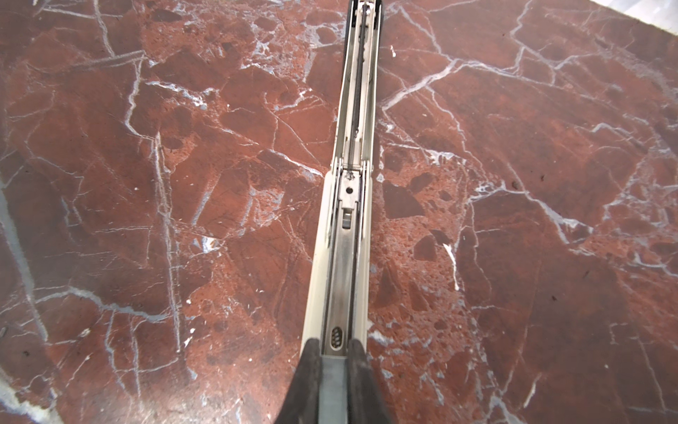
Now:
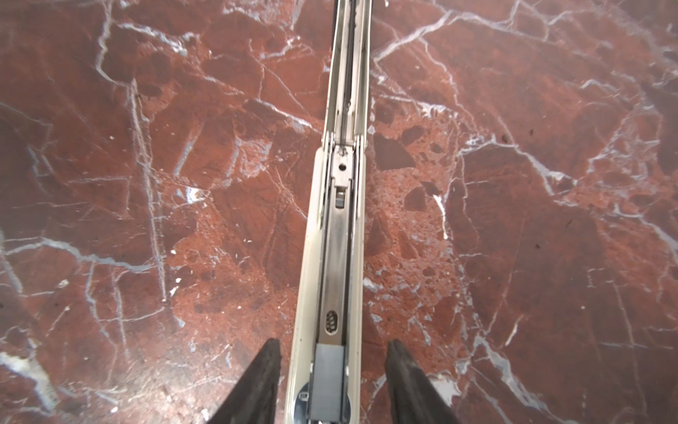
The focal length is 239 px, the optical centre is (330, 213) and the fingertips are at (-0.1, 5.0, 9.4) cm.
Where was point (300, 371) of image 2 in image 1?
out of view
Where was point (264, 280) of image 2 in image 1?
[275, 331]
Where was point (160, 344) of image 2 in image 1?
[172, 397]
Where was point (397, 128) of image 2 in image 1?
[406, 176]
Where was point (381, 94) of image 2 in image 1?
[390, 142]
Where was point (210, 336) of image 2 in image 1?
[221, 390]
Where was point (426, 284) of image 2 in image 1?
[438, 339]
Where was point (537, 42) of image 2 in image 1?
[544, 87]
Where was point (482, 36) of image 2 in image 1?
[489, 83]
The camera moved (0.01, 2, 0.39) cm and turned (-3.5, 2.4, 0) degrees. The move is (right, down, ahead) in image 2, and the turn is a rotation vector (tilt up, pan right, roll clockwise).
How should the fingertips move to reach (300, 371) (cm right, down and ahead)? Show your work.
Same point in image 1: out of view, so can't triangulate
Depth by eye: about 10.3 cm
Right of the camera: about -1.3 cm
Down from the camera: about 6.4 cm
Offset = (right, down, depth) - fingertips = (-1.3, 6.4, 10.3) - (-0.1, 5.0, 9.4) = (-1.2, 1.4, 0.9) cm
Would closing now pinch that exact spot? maybe
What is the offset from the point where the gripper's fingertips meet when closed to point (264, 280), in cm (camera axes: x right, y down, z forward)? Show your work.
Same point in image 1: (275, 331)
Lens distortion: small
Corrected for the turn = (275, 331) rotated by (3.5, -2.4, 0) degrees = (266, 314)
Disparity in y = 314 - 280 = 34 px
Pixels from centre = 314 - 213 = 101 px
Depth = (focal length * move down - pixels from centre * move ahead) / disparity = (239 * 2 - 101 * 0.39) / 34 = (478 - 39.39) / 34 = 438.61 / 34 = 12.9 cm
Right of the camera: about -3.6 cm
Down from the camera: about 3.4 cm
Offset = (right, down, depth) - fingertips = (-3.6, 3.4, 12.9) - (-0.1, 5.0, 9.4) = (-3.5, -1.6, 3.5) cm
Would closing now pinch that exact spot? no
